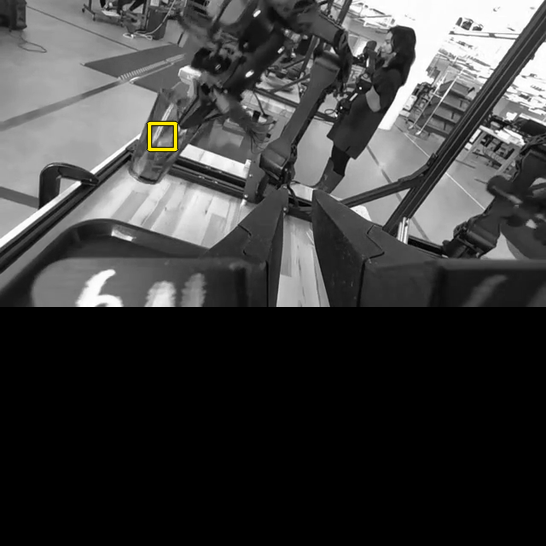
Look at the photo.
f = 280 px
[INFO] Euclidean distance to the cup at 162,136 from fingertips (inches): 15.6
